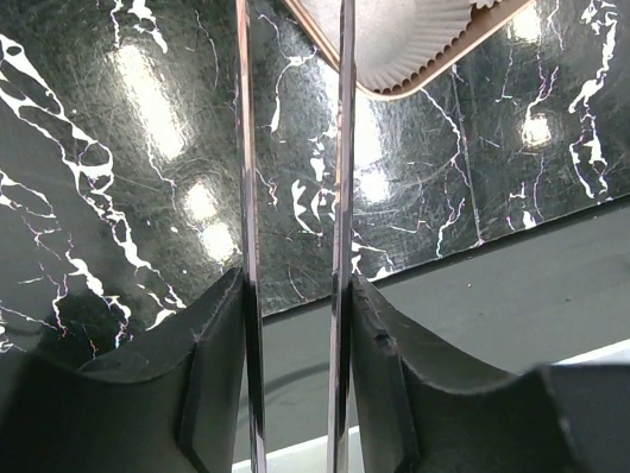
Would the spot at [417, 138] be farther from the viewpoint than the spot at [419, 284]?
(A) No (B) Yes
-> A
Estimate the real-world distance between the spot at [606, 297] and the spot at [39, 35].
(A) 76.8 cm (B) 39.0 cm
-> B
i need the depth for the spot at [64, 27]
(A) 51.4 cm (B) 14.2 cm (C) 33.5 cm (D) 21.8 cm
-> D
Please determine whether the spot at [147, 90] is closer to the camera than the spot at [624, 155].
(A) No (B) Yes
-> B
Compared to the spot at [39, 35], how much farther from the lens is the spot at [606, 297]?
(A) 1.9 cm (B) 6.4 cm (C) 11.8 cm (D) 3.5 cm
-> C
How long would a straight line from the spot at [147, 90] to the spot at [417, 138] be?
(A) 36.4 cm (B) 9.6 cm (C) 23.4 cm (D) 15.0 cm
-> D
